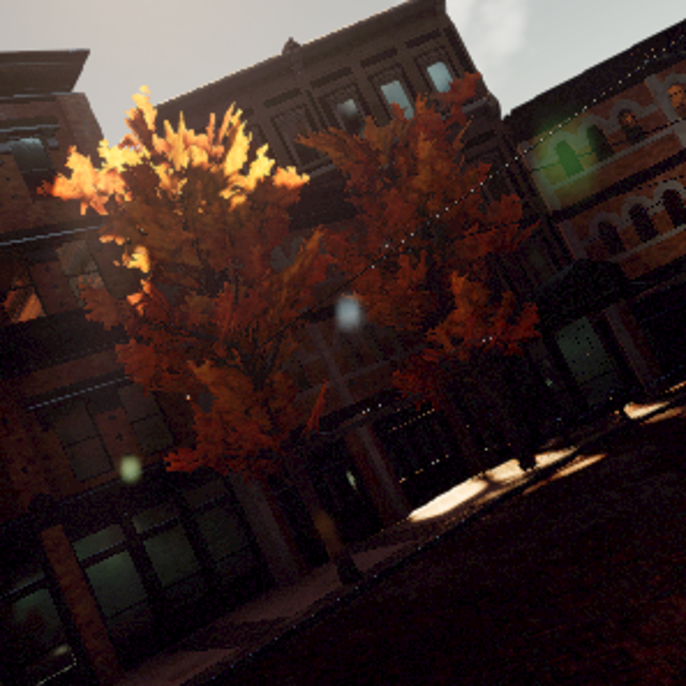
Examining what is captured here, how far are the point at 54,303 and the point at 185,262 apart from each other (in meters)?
4.66

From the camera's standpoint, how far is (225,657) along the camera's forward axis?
12.6m

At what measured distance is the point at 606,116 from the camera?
81.5ft

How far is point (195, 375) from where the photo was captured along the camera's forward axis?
14.6 meters

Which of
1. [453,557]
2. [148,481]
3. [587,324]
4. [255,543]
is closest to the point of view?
[453,557]

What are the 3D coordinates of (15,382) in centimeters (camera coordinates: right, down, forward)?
(-745, 88, 1575)

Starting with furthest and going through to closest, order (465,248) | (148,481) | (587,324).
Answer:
1. (587,324)
2. (465,248)
3. (148,481)

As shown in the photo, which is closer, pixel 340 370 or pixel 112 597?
pixel 112 597

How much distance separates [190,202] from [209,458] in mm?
4912

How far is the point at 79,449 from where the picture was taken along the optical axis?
53.2ft

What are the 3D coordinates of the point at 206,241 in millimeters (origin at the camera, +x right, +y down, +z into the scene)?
(-2656, -1903, 13994)

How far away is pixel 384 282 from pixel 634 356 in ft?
30.0

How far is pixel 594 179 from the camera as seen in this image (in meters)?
24.7

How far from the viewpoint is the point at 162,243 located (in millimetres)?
14231

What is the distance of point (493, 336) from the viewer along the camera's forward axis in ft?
61.7

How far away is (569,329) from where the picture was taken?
78.9ft

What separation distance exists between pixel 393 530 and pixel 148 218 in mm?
10164

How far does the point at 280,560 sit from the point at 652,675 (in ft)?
39.0

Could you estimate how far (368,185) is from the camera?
20.5 metres

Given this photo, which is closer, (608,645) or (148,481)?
(608,645)

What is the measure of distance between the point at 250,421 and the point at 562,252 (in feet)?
46.9

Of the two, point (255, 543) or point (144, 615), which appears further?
point (255, 543)

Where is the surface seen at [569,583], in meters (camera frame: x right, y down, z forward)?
(2.77, 3.06, 9.69)
